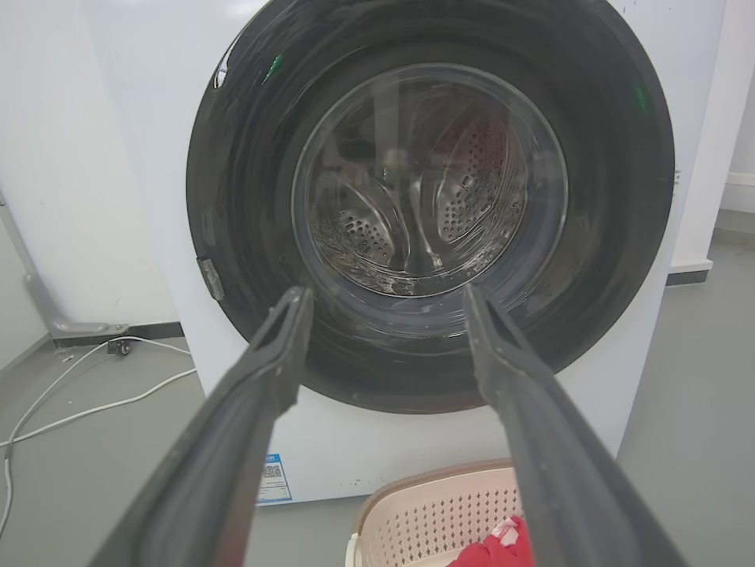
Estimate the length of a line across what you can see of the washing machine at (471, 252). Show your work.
Real size ≈ 60.1 cm
Edges: (156, 252), (671, 252)
Size in pixels = 671 - 156 = 515 px
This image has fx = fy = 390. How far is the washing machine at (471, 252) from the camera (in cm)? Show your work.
Depth = focal length * real size / size in pixels = 390 * 60.1 / 515 = 45.5 cm
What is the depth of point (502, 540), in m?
0.531
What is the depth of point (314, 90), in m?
0.357
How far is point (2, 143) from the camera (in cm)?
87.2
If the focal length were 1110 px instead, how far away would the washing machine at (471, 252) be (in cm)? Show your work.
Depth = focal length * real size / size in pixels = 1110 * 60.1 / 515 = 129.5 cm
